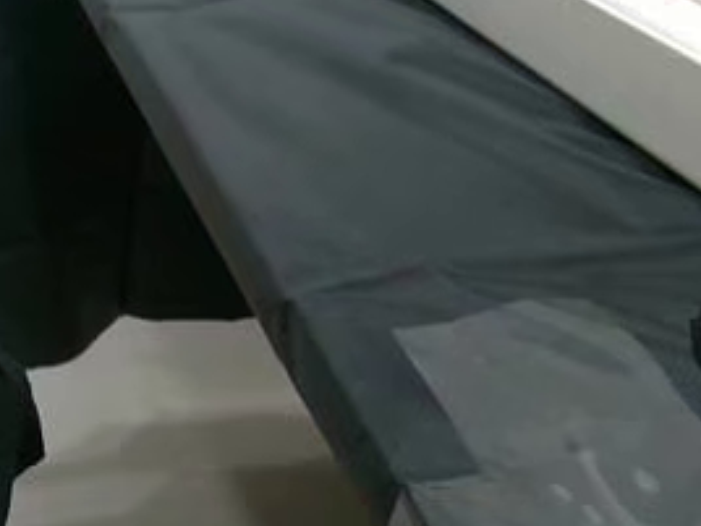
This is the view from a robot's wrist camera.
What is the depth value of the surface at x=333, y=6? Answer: Roughly 449 mm.
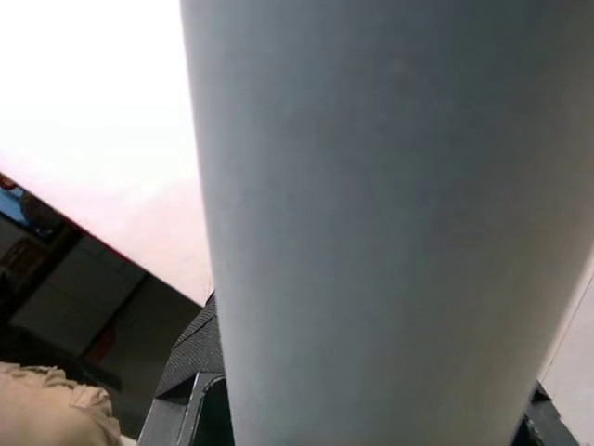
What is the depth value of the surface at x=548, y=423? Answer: Roughly 65 mm.
